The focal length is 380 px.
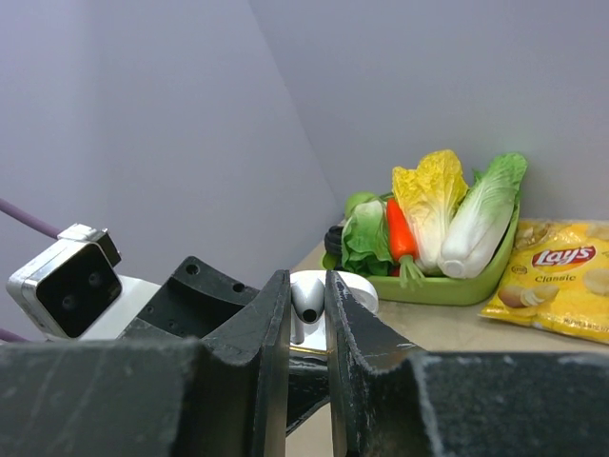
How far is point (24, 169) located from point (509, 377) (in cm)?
76.4

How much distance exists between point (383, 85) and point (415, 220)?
0.316 metres

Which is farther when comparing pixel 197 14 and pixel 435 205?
pixel 197 14

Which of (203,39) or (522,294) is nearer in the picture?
(522,294)

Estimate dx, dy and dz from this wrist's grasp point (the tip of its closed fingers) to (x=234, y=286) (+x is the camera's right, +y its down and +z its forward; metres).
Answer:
(-0.046, 0.014, 0.078)

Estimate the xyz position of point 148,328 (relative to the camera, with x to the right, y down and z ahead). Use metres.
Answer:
(-0.086, 0.050, 0.196)

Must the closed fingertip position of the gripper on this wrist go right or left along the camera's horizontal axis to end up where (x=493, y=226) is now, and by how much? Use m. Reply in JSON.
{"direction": "right", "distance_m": 0.271}

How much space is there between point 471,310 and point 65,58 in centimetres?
80.1

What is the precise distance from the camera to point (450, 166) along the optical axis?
24.57 inches

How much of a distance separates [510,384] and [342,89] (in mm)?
879

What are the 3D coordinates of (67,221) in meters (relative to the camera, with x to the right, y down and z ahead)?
(-0.430, -0.023, 0.650)

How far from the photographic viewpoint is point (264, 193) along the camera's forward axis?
3.024ft

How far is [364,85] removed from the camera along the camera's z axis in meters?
0.796

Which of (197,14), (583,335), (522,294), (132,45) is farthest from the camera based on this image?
(197,14)

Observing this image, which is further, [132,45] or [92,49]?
[132,45]

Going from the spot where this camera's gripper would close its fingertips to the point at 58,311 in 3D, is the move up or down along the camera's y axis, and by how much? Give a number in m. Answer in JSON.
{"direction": "down", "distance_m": 0.022}

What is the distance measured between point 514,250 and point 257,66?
68.9 cm

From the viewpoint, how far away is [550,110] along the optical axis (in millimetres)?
599

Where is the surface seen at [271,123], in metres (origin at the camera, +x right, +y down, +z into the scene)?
(-0.100, -0.274, 0.925)

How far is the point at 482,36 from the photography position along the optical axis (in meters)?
0.597

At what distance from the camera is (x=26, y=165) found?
60.8cm

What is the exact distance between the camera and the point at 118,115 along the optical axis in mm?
694

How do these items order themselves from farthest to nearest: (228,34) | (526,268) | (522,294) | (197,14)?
(228,34)
(197,14)
(526,268)
(522,294)

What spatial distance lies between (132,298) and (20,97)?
0.580m

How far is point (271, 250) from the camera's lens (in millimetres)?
946

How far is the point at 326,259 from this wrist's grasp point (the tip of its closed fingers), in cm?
62.0

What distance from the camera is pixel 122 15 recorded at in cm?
68.8
